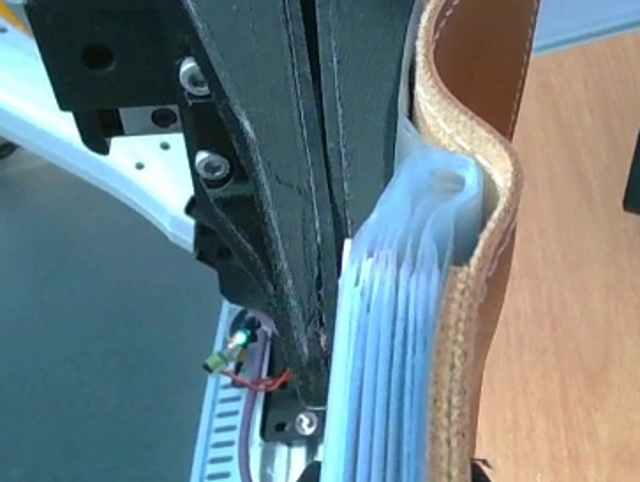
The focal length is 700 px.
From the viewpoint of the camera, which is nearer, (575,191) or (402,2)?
(402,2)

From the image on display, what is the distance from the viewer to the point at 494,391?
16.75 inches

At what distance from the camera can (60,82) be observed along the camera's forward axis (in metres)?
0.143

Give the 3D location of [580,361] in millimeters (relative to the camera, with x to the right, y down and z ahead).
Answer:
(161, 74, 414)

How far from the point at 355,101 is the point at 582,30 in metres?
0.638

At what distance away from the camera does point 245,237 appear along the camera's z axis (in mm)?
132

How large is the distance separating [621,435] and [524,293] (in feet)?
0.375

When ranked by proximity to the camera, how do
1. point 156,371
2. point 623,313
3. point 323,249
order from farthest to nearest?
1. point 156,371
2. point 623,313
3. point 323,249

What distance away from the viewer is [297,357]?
0.094 metres

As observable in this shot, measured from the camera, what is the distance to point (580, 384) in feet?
1.331

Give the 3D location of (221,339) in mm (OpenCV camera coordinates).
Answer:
(-74, 75, 537)

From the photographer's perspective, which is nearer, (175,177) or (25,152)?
(175,177)

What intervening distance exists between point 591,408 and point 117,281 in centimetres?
41.3

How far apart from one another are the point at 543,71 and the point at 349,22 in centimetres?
52.0

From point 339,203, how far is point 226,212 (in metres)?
0.046

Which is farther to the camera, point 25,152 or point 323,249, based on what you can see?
point 25,152

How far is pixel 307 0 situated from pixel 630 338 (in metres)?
0.369

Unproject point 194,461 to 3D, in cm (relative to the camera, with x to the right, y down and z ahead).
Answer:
(-8.5, 15.1, 48.1)

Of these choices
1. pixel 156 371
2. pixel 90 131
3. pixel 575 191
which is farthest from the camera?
pixel 156 371

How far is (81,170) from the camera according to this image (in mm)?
418

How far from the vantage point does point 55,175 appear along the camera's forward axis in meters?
0.767

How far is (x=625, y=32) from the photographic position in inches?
22.31

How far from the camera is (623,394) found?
15.38 inches
